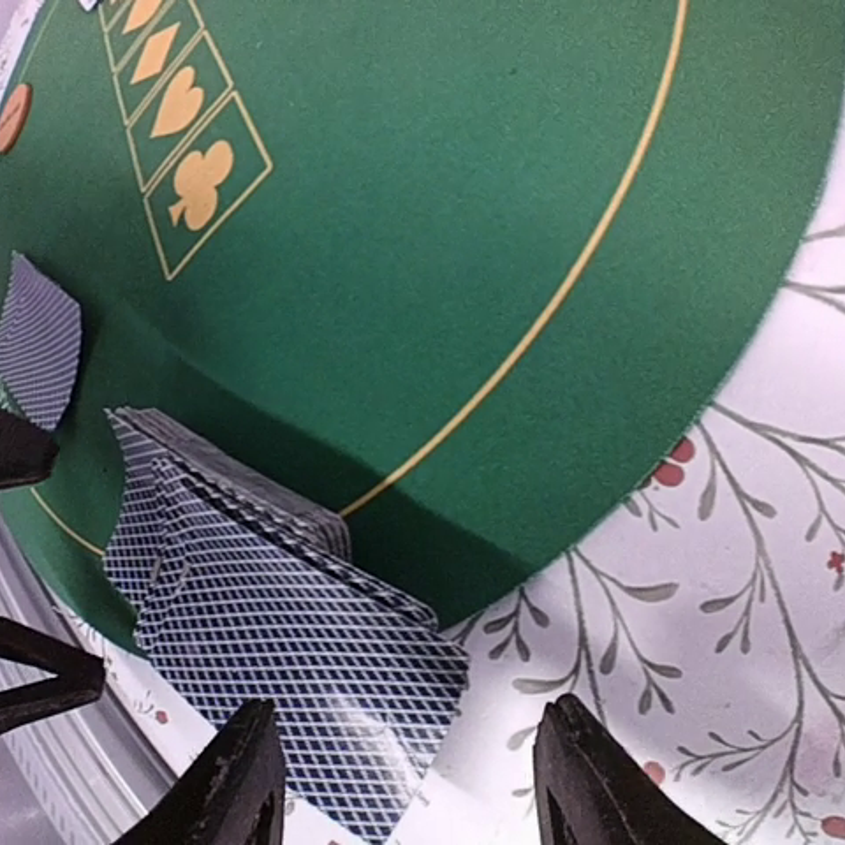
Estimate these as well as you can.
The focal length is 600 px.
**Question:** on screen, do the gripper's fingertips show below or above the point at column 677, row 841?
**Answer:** Above

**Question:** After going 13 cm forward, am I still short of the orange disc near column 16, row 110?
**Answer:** Yes

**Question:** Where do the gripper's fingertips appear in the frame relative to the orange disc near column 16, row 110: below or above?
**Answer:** Below

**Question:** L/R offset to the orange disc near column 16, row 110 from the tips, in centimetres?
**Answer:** 24.8 left

